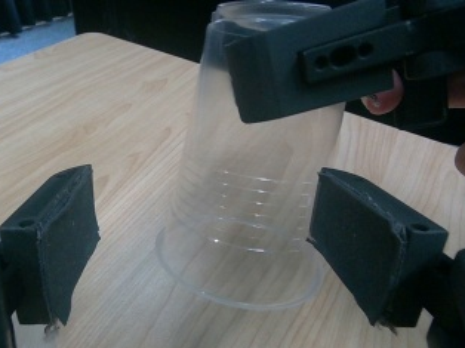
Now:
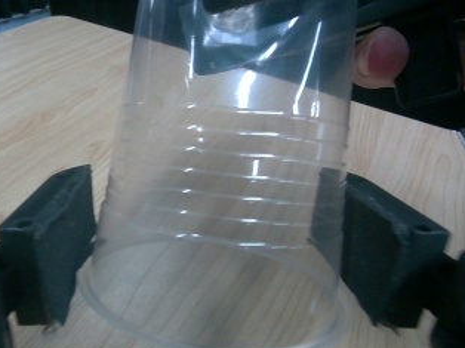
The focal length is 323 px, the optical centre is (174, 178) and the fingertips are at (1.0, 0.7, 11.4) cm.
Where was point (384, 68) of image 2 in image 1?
[386, 101]
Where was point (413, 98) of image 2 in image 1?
[411, 123]
